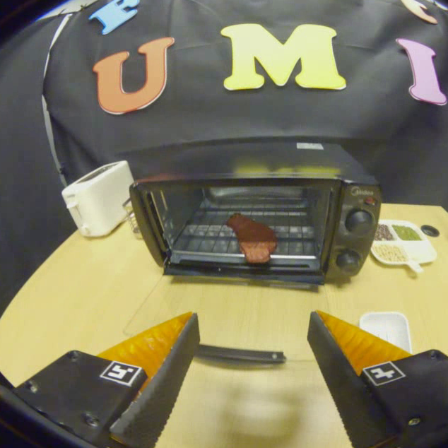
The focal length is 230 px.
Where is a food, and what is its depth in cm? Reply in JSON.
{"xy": [258, 240], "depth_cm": 35.7}
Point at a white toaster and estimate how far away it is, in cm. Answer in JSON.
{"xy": [97, 194], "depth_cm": 46.0}
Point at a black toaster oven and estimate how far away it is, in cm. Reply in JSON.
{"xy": [292, 184], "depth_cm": 26.2}
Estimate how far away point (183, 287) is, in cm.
36.0
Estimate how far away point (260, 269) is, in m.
0.349
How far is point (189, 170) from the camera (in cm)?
31.6
